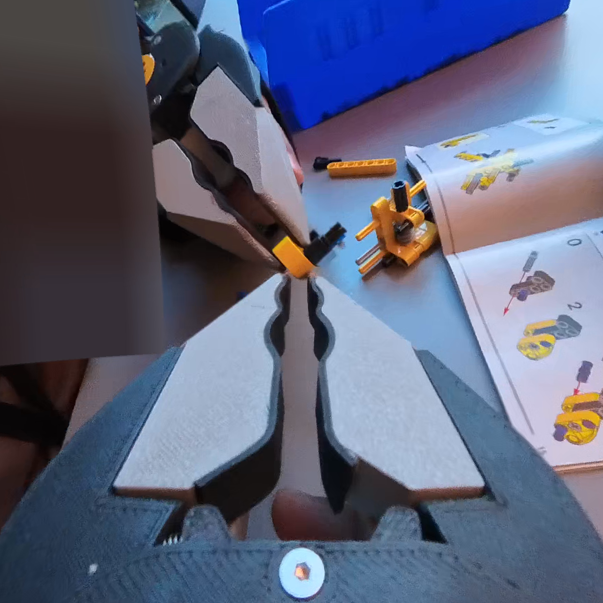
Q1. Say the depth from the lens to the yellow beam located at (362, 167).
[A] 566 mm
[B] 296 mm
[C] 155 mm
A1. [B] 296 mm

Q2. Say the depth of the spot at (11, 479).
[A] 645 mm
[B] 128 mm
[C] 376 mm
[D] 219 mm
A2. [D] 219 mm

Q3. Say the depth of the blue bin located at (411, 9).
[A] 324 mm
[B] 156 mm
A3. [A] 324 mm

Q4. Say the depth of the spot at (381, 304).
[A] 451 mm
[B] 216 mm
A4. [B] 216 mm

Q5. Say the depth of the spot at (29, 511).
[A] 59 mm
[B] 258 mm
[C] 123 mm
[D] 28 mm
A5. [A] 59 mm

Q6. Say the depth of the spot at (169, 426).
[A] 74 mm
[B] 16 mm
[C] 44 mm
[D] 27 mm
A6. [A] 74 mm

